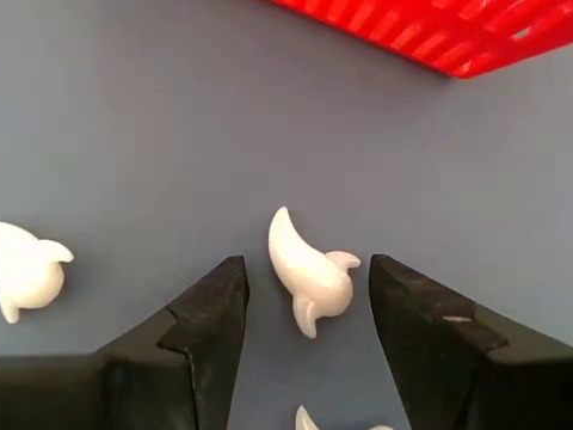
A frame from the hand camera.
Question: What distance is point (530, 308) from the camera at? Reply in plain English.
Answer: Looking through the camera, point (530, 308) is about 11.9 centimetres away.

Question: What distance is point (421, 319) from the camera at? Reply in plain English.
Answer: Looking through the camera, point (421, 319) is about 7.7 centimetres away.

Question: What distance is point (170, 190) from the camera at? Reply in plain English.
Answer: Looking through the camera, point (170, 190) is about 10.3 centimetres away.

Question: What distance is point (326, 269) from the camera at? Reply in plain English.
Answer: Looking through the camera, point (326, 269) is about 10.1 centimetres away.

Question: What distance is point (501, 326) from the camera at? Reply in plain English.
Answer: Looking through the camera, point (501, 326) is about 6.8 centimetres away.

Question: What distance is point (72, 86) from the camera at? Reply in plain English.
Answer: Looking through the camera, point (72, 86) is about 10.1 centimetres away.

